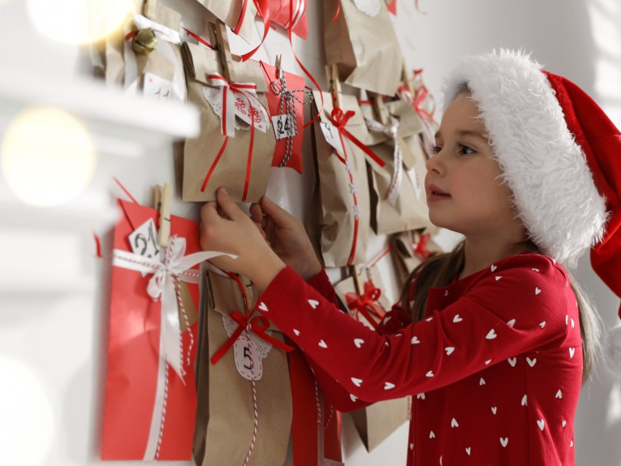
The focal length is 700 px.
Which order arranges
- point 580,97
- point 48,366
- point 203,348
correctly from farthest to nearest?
point 580,97 > point 203,348 > point 48,366

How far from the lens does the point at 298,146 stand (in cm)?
103

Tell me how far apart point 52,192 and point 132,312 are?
0.16 metres

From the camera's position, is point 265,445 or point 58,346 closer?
point 58,346

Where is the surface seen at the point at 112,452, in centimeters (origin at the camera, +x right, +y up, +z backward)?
(-21, -23, -75)

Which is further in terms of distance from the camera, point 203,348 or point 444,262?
point 444,262

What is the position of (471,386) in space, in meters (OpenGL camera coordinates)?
(0.23, -0.22, -0.97)

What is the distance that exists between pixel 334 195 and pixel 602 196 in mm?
408

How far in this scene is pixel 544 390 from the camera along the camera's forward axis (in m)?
0.96

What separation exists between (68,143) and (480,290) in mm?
545

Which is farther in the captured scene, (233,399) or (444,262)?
(444,262)

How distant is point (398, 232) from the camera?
130 centimetres

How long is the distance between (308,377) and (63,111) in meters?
0.53

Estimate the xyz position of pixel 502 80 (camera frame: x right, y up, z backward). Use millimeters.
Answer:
(288, 228, -1035)

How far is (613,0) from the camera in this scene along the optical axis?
85.9 inches

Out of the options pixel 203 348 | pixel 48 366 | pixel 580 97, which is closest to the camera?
pixel 48 366

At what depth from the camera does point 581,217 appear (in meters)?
1.01

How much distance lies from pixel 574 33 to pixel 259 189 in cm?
141

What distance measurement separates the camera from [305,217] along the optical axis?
1.11 m

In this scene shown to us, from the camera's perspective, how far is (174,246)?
0.84 meters

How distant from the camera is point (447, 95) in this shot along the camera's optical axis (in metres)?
1.14

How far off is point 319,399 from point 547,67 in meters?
1.22

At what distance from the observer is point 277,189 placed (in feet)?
3.39
